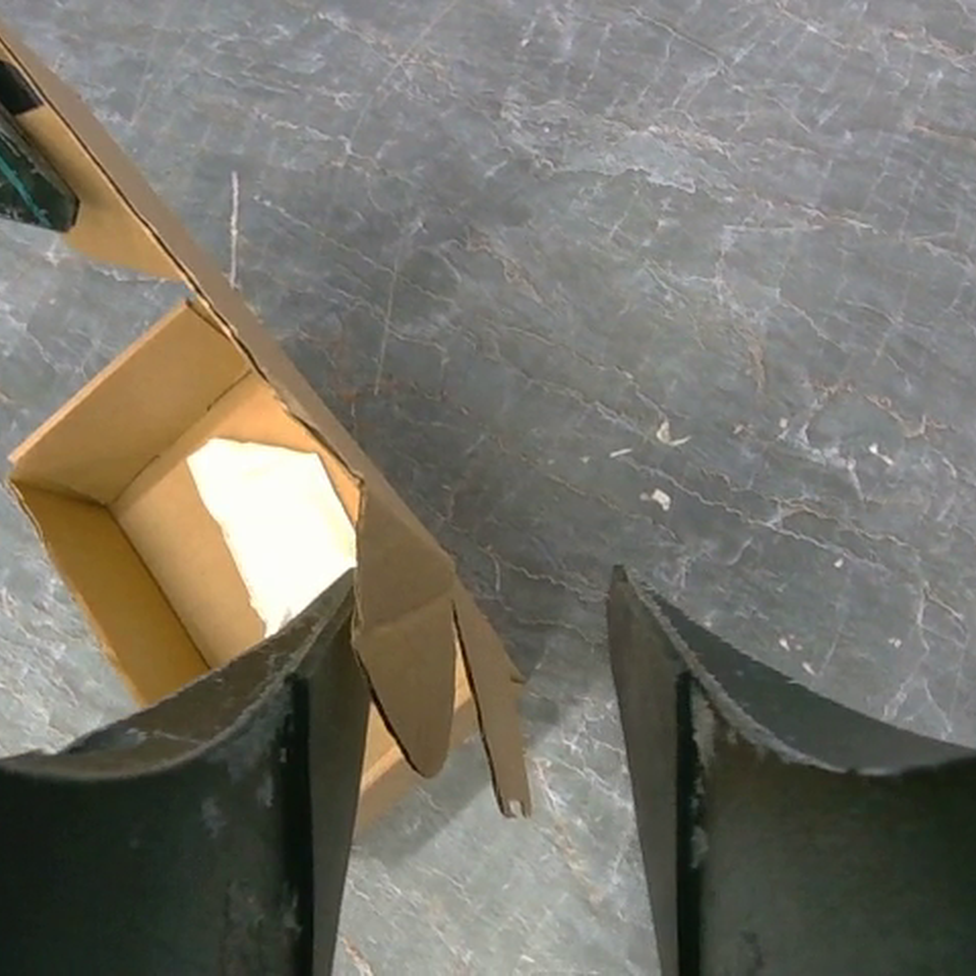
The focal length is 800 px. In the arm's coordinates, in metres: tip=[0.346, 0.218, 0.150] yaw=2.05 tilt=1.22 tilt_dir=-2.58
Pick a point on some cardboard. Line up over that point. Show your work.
Cardboard: pixel (102, 476)
Spot straight below the gripper: (573, 666)
Error right in the image: about -0.188 m
Error up in the image: about 0.079 m
Image right, in the arm's axes = (cos(yaw), sin(yaw)) = (cos(2.05), sin(2.05)) = (-0.461, 0.887)
Image up, in the arm's axes = (-sin(yaw), cos(yaw)) = (-0.887, -0.461)
Move = error right * image right + error up * image up = -0.188 * (-0.461, 0.887) + 0.079 * (-0.887, -0.461) = (0.017, -0.203) m
Goal = tip + move = (0.346, 0.218) + (0.017, -0.203) = (0.363, 0.015) m
Length of the move = sqrt(0.017^2 + (-0.203)^2) = 0.204 m
Already lined up (within 0.02 m)? 0.204 >= 0.02, so no
